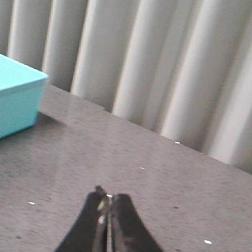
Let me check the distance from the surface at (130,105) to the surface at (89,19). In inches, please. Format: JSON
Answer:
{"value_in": 7.9}
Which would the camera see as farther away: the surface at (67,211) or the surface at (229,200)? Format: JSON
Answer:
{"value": "surface at (229,200)"}
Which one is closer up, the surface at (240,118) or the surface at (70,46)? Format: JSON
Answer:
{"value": "surface at (240,118)"}
